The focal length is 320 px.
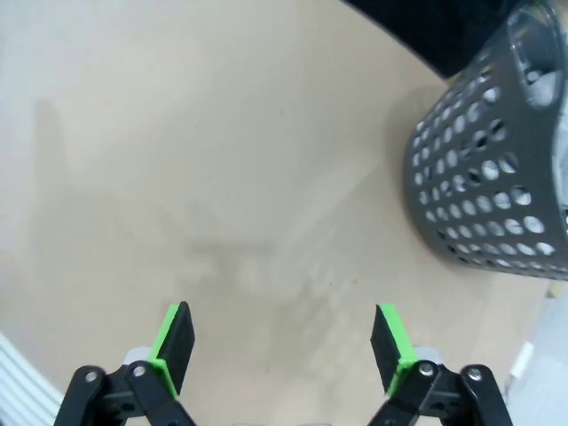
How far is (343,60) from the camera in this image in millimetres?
349

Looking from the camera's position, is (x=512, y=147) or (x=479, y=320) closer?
(x=512, y=147)

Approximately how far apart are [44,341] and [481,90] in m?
0.442

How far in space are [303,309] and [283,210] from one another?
98mm

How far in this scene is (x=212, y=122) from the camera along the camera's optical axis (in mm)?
309

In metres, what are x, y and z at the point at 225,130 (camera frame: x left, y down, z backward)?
(0.059, -0.089, -0.310)

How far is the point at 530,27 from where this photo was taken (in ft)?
0.414

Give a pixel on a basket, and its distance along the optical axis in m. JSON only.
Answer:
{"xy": [483, 178], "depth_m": 0.198}

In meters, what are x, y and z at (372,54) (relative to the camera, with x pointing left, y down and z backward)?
(-0.112, -0.210, -0.360)

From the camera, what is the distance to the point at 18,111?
26.7 centimetres

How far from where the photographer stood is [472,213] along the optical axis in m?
0.227

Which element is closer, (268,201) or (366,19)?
(268,201)

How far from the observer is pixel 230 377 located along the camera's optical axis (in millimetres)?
279

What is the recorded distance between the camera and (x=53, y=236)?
0.861 ft

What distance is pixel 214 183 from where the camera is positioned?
301 mm

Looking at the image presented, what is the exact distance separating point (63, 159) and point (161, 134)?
0.112 metres

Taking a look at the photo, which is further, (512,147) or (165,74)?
(165,74)

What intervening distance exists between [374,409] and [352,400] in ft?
0.102
